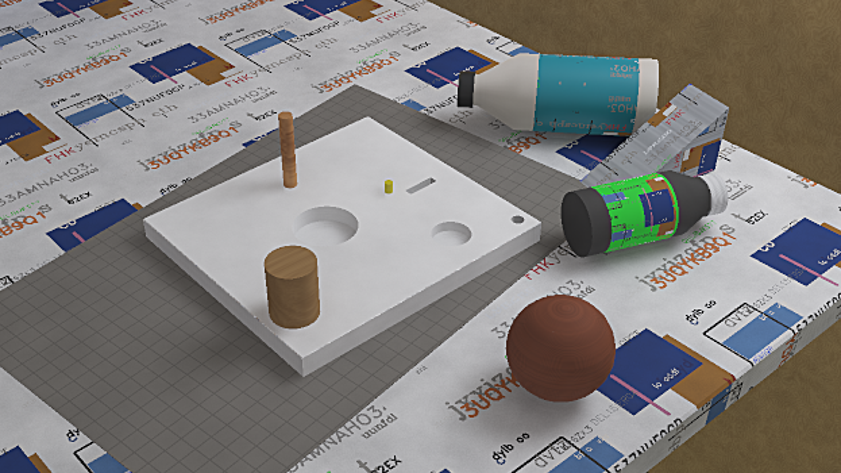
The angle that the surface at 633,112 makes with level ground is 83°.
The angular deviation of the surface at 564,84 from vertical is 44°.
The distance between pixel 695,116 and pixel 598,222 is 15 cm.
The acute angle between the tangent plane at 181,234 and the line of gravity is 90°.
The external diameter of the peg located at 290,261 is 3 cm.
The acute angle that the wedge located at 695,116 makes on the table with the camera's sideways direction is 32°.
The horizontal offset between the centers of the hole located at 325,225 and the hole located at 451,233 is 9 cm.
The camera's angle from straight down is 53°.
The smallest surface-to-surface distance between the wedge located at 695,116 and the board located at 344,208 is 7 cm.
